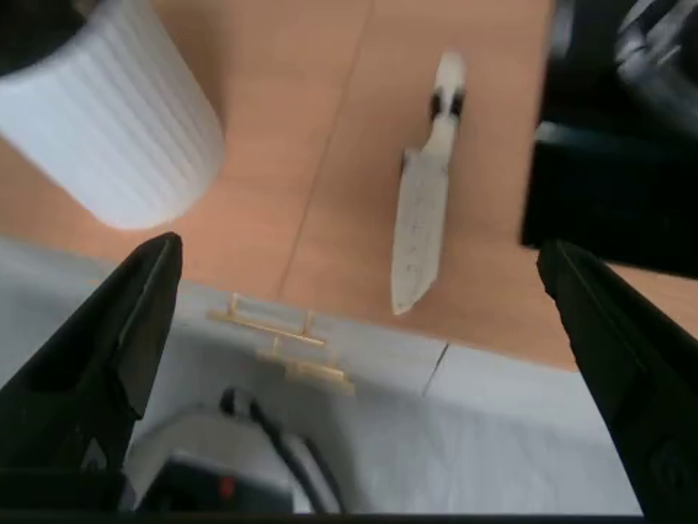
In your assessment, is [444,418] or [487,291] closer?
[487,291]

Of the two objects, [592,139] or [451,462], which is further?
[451,462]

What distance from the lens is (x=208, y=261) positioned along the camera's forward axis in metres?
0.404

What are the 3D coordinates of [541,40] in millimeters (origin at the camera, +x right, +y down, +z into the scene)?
(182, -210, 453)

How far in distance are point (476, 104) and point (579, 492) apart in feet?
2.880

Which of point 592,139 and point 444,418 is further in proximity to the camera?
point 444,418

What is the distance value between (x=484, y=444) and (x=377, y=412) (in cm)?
23.5

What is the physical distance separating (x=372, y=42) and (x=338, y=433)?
2.753 ft

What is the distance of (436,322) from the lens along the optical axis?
1.208ft

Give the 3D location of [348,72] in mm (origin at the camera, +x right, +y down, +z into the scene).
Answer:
(-1, -186, 463)

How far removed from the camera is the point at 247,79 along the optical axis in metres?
0.474

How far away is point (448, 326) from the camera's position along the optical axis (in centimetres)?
36.6

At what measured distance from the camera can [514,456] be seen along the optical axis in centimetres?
99.7

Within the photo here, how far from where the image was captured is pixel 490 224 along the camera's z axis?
1.294ft

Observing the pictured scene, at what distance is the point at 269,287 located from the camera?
0.389 metres

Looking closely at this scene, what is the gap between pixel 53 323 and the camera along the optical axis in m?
1.213

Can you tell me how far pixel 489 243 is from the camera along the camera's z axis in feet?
1.275

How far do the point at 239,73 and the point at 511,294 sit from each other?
1.115 ft

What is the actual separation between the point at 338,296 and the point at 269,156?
151 millimetres

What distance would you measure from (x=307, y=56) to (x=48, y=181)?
28.7cm

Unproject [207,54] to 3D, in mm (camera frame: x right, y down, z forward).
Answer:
(-151, -220, 495)
